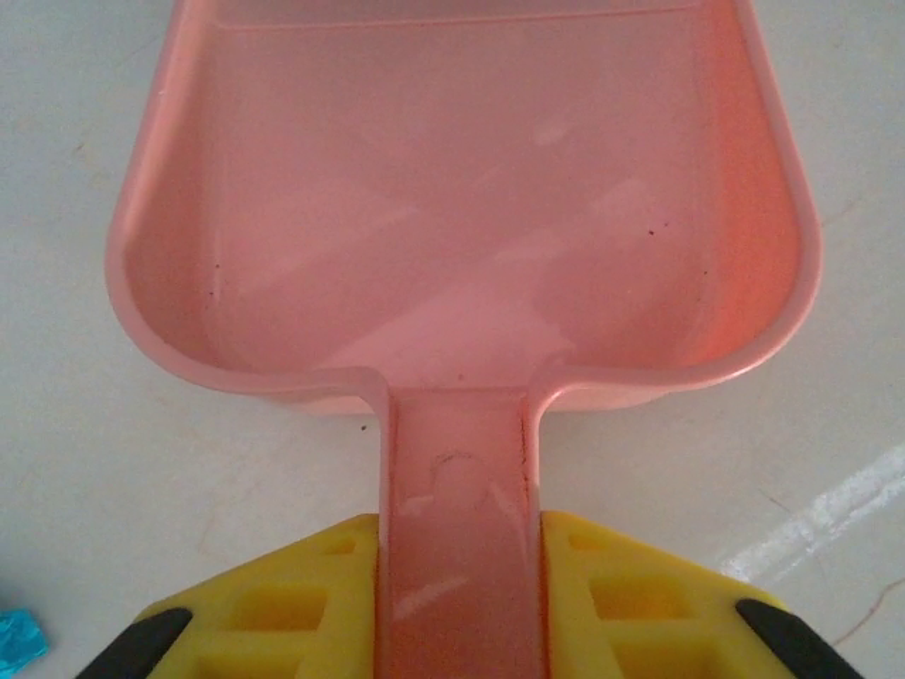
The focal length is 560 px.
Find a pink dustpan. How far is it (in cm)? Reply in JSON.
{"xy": [467, 215], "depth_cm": 14.3}
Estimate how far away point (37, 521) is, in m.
0.14
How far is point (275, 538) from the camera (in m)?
0.14
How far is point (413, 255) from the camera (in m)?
0.14
